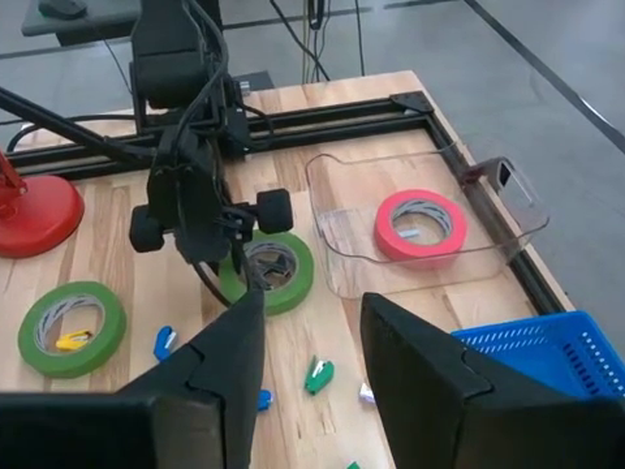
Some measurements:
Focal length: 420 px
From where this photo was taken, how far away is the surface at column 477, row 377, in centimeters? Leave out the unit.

6

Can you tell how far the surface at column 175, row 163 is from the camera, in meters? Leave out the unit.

0.34

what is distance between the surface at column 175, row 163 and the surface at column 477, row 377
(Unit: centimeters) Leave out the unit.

32

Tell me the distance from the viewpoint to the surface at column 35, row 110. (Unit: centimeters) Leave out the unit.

57

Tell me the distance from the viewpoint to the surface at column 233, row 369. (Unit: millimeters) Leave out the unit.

66

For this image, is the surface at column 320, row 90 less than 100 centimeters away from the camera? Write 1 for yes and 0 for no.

1

